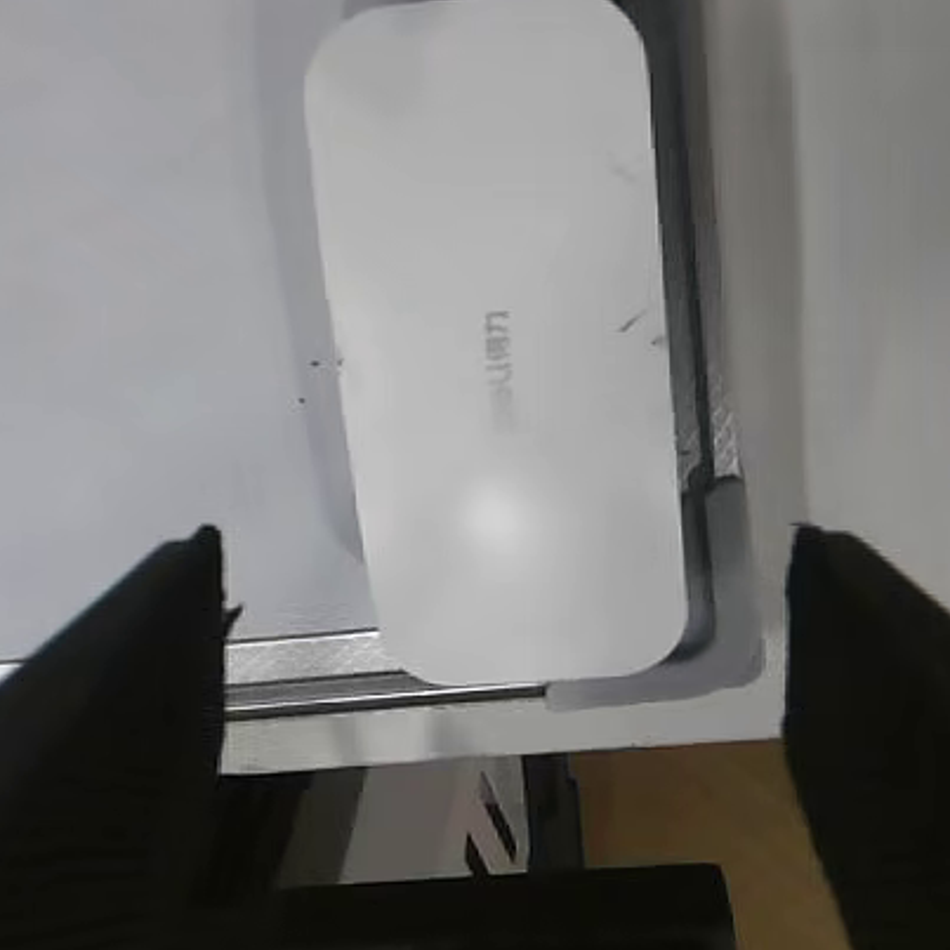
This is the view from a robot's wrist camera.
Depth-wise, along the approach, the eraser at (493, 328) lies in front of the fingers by 0.10 m.
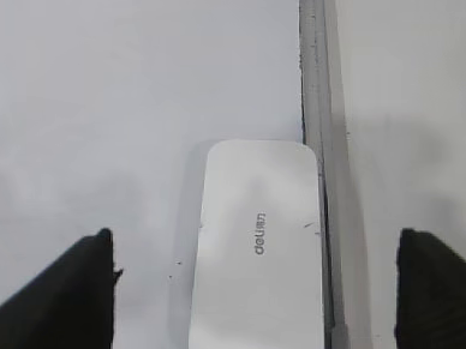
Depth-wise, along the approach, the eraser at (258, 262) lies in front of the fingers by 0.14 m.
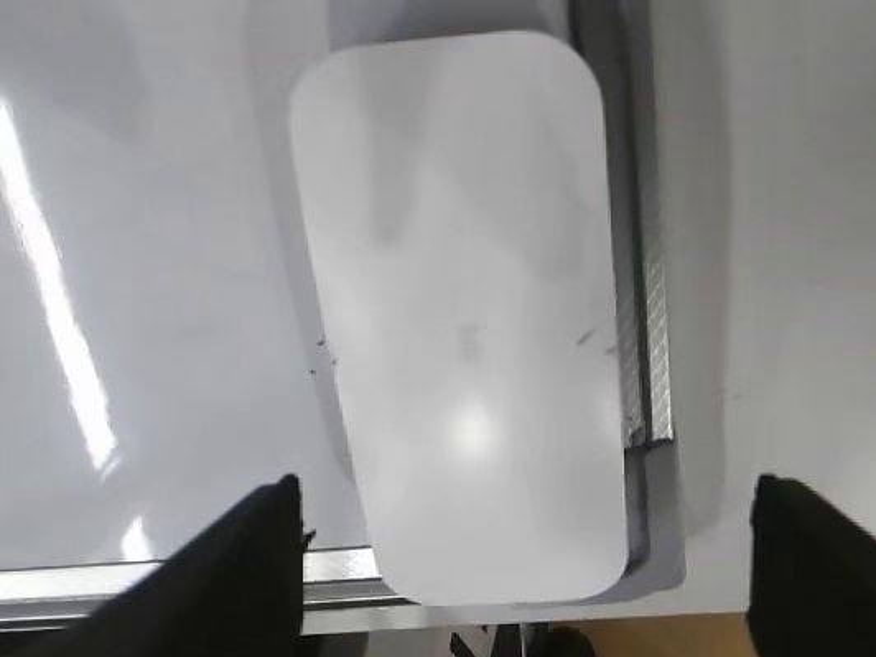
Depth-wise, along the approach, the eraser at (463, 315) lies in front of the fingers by 0.06 m.
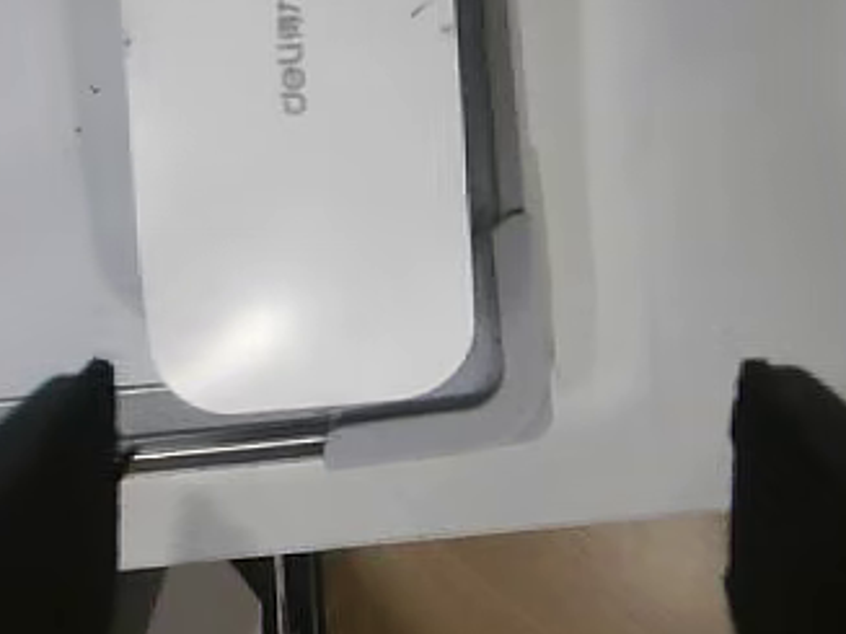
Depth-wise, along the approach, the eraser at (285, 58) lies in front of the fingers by 0.12 m.
